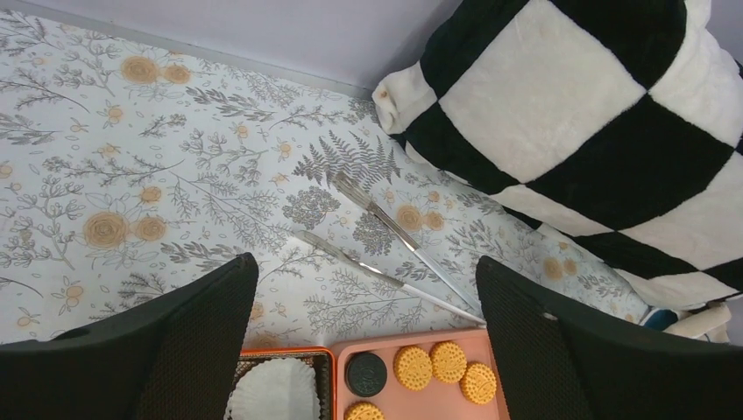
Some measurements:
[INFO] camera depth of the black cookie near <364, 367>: 0.412 meters
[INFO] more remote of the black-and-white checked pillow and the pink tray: The pink tray
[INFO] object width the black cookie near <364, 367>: 0.047 meters
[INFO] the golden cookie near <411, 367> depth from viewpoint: 0.434 meters
